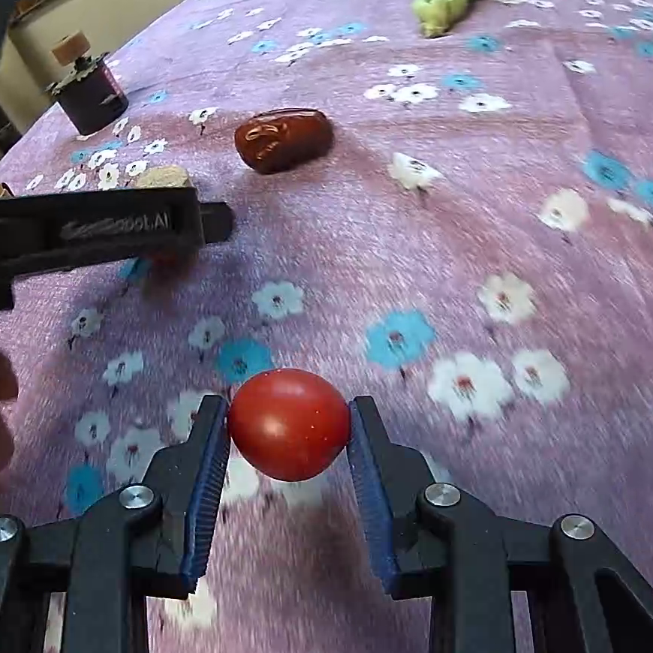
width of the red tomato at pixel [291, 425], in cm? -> 2.9 centimeters.
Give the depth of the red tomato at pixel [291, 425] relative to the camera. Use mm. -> 104 millimeters.
